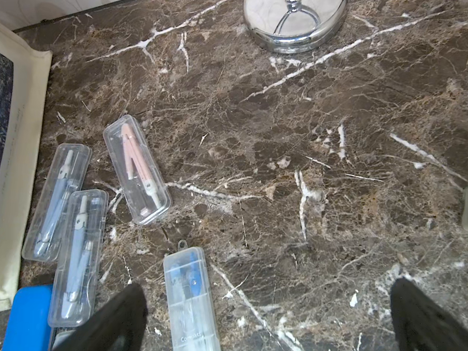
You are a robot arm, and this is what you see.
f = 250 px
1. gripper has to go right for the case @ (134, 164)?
No.
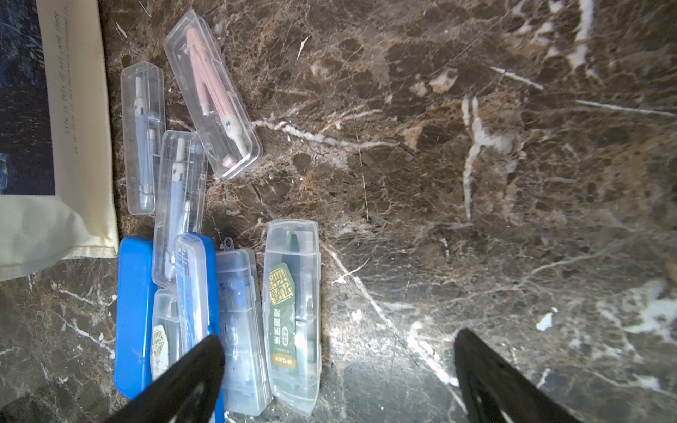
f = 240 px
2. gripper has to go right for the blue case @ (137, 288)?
No.
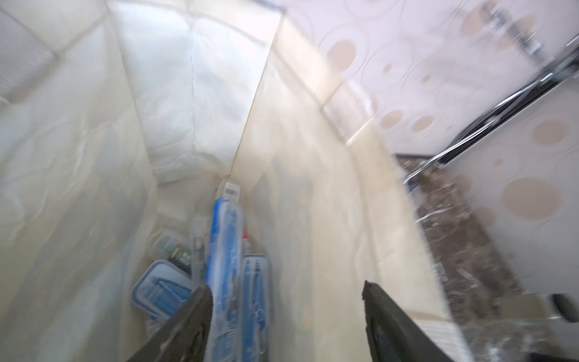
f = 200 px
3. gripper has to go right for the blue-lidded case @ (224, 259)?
No.
